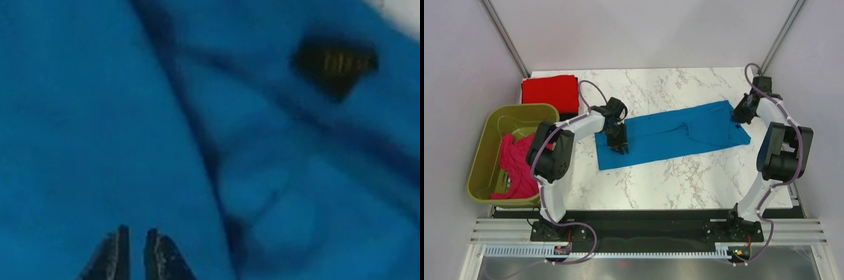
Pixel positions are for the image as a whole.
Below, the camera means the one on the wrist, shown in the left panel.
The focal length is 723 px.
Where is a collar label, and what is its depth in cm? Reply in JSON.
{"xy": [334, 61], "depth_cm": 17.8}
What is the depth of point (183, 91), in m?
0.192
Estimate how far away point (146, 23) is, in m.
0.189
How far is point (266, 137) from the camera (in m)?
0.190
